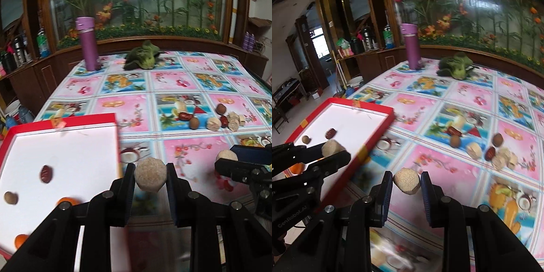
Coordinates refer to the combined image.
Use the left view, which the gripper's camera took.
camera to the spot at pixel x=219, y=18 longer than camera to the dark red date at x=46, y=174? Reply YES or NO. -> YES
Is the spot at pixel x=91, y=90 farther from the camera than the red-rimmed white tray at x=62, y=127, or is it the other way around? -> The spot at pixel x=91, y=90 is the farther one.
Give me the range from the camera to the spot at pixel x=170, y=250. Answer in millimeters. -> Depth: 120mm.
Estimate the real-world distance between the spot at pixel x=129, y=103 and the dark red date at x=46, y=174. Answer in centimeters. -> The distance is about 22.3cm.
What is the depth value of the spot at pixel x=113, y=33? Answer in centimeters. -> About 104.8cm.
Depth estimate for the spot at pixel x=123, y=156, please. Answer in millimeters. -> Around 222mm.
